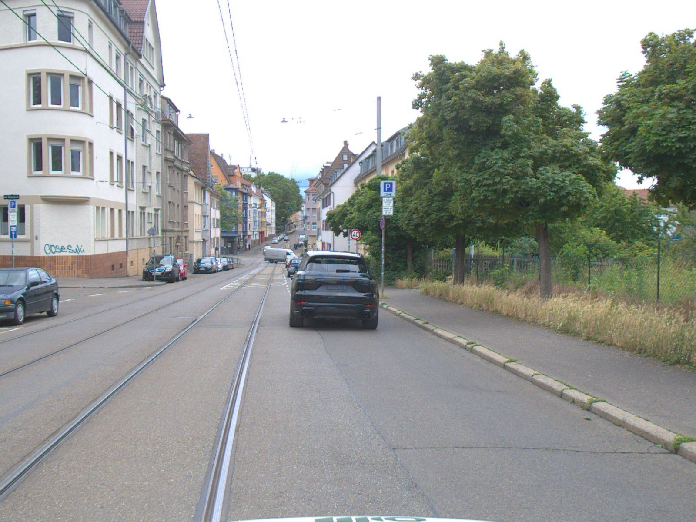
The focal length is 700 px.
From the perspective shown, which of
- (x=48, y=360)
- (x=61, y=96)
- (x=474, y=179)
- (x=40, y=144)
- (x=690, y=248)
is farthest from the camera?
(x=61, y=96)

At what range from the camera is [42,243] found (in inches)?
1450

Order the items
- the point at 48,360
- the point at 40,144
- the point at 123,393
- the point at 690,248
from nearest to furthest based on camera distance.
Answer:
the point at 123,393
the point at 48,360
the point at 690,248
the point at 40,144

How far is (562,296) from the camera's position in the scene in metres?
16.2

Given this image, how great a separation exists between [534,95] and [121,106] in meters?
36.4

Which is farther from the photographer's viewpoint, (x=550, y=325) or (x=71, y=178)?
(x=71, y=178)

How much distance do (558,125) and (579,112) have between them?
55 cm

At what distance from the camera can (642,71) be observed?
10.0 m

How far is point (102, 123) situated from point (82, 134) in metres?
3.31

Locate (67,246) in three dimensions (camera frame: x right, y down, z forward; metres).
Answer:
(-15.13, -0.73, 37.58)

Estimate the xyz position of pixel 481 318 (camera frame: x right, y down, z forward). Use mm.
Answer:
(3305, 1351, 17456)

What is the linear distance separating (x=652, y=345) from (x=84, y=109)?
3403 cm

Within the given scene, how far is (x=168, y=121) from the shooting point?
64.8 m

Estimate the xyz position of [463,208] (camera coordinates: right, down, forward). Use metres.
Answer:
(2.70, -1.18, 16.51)

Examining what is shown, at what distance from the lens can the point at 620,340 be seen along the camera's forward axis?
11.7 meters

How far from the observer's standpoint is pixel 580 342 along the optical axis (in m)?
12.3

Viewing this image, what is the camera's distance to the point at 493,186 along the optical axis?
50.7ft

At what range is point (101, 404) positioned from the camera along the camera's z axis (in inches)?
292

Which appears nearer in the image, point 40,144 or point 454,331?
point 454,331

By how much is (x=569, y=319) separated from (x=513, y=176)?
3.29 metres

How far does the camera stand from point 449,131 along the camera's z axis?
1602 centimetres

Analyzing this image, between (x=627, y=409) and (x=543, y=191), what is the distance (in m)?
8.33

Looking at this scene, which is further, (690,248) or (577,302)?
(690,248)
